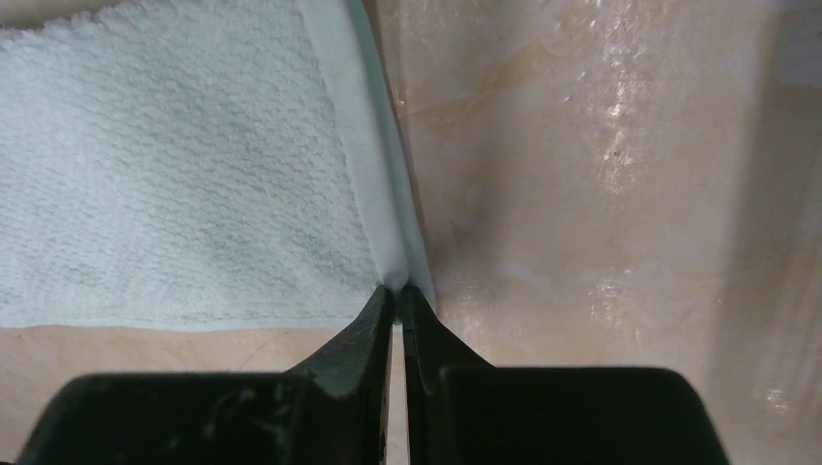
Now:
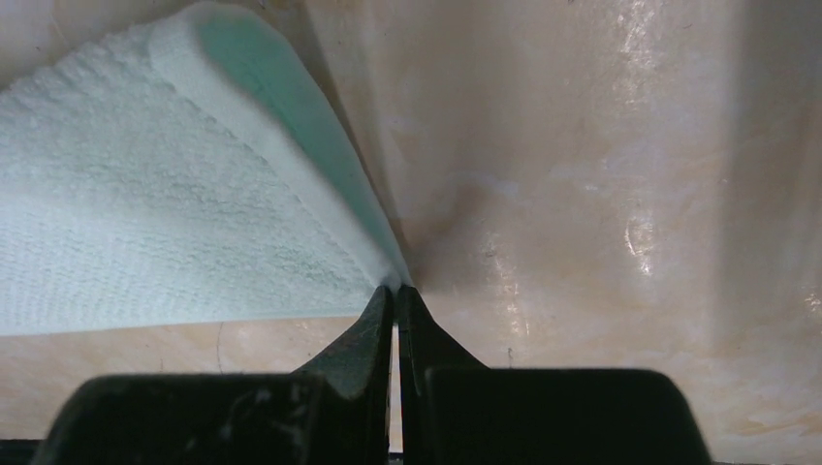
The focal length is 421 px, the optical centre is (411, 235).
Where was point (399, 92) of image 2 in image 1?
[469, 196]
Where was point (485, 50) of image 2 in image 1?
[545, 177]
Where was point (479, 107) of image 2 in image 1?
[531, 216]
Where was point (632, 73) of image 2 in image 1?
[657, 210]
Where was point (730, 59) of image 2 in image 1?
[731, 212]
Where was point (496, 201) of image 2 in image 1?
[530, 291]
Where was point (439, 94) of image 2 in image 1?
[501, 202]
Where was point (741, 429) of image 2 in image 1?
out of view
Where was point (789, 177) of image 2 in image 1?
[770, 304]
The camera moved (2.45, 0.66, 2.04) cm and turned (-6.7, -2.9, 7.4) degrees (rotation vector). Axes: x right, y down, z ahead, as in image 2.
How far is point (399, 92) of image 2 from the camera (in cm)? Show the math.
Same point in image 1: (469, 196)
Lens distortion: small
With the camera's turn undone = (469, 196) rotated by (6.7, 2.9, -7.4) degrees = (483, 136)
Shift in x = 483 - 399 = 84 px
Pixels from centre = 483 - 411 = 72 px
Depth = (focal length × move right - pixels from centre × move ahead) / shift = (421 × 2.45 - 72 × 2.04) / 84 = (1031.45 - 146.88) / 84 = 884.57 / 84 = 10.5 cm
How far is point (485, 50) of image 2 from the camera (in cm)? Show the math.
Same point in image 1: (545, 177)
Lens distortion: small
With the camera's turn undone = (545, 177) rotated by (6.7, 2.9, -7.4) degrees = (560, 105)
Shift in x = 560 - 485 = 75 px
Pixels from centre = 560 - 411 = 149 px
Depth = (focal length × move right - pixels from centre × move ahead) / shift = (421 × 2.45 - 149 × 2.04) / 75 = (1031.45 - 303.96) / 75 = 727.49 / 75 = 9.7 cm
